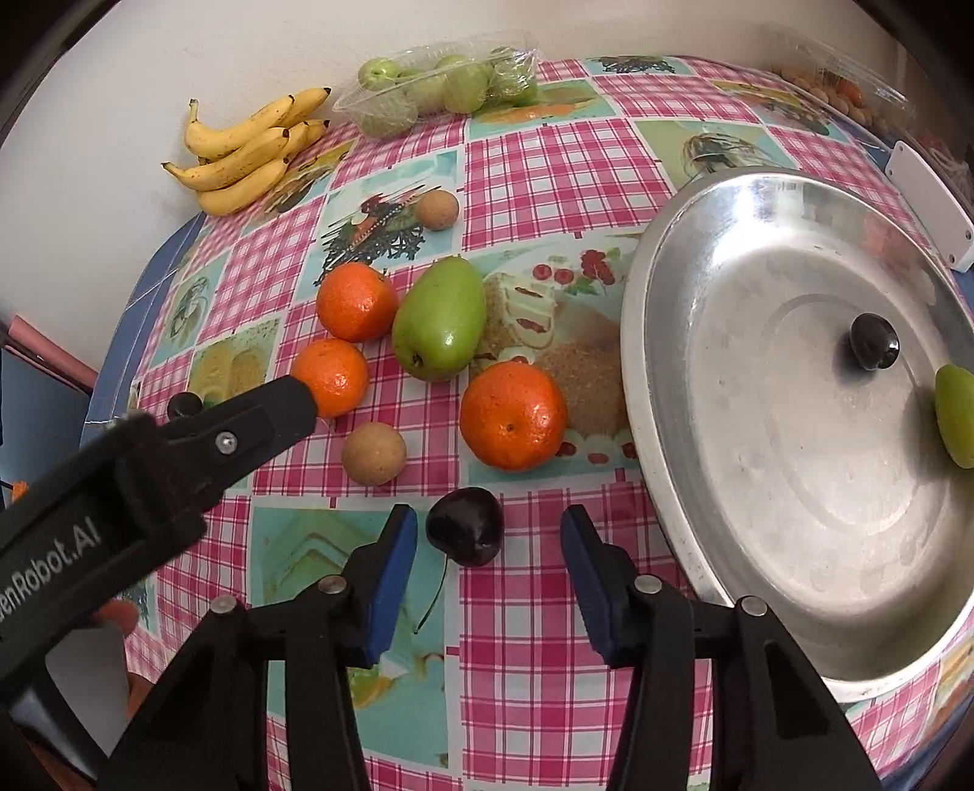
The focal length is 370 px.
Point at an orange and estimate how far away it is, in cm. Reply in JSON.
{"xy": [332, 376], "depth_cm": 14.9}
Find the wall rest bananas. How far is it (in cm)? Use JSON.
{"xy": [244, 153], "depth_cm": 27.3}
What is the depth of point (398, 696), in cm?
11.9
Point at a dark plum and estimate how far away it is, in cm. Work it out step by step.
Position in the image: (464, 527)
Edges: (439, 500), (499, 551)
Size in the image = sqrt((499 - 439)**2 + (551 - 500)**2) = 79 px
Real size ~ 2.7 cm
Depth = focal length * real size / size in the image = 370 * 2.7 / 79 = 12.6 cm
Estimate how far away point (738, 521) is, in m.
0.11
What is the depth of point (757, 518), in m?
0.11
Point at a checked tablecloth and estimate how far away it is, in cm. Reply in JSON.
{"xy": [548, 153], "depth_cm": 19.9}
